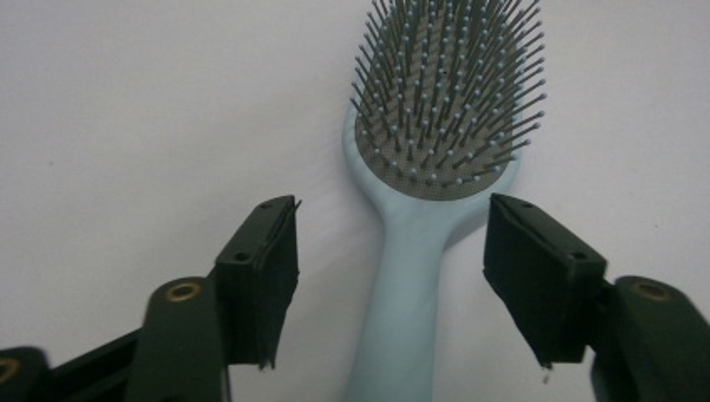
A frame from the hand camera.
So how far away from us is the spot at pixel <180, 149> in this picture (centimetres)? Format: JSON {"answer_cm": 16}
Depth reading at the spot at pixel <195, 205> (centimetres)? Format: JSON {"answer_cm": 15}
Give me the depth of the spot at pixel <178, 196>. Use centimetres. Format: JSON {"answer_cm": 16}
what's the real distance the spot at pixel <195, 205> to the spot at pixel <178, 196>
Use centimetres. Format: JSON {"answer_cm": 1}
What depth would a depth sensor at the camera report for the spot at pixel <451, 216> (centimetres)? Format: JSON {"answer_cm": 12}
